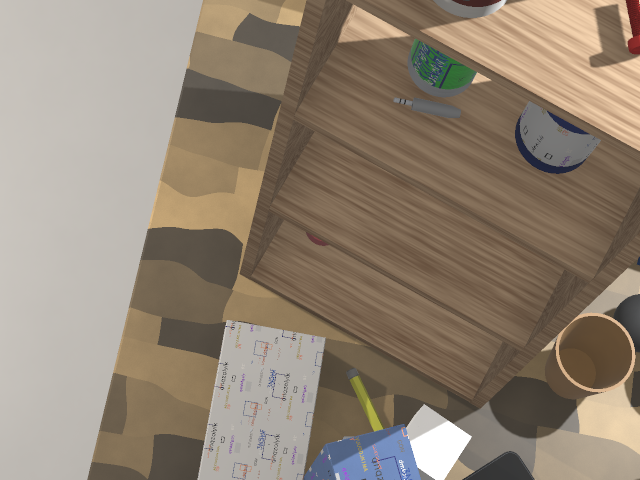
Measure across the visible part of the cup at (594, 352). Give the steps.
Physical span ≈ 8.6 cm
Edge pixels: (545, 365), (632, 342)
Apparent span = √((632 - 545)² + (365 - 342)²) = 90 px
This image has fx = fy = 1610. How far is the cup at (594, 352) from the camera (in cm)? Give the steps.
Distance = focal length × physical span / apparent span = 1610 × 8.6 / 90 = 153.8 cm
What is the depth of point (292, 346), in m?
1.494
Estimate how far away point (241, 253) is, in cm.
155.5
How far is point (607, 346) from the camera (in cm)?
152.3
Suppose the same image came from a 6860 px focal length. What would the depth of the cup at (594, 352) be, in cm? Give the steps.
Distance = focal length × physical span / apparent span = 6860 × 8.6 / 90 = 655.5 cm
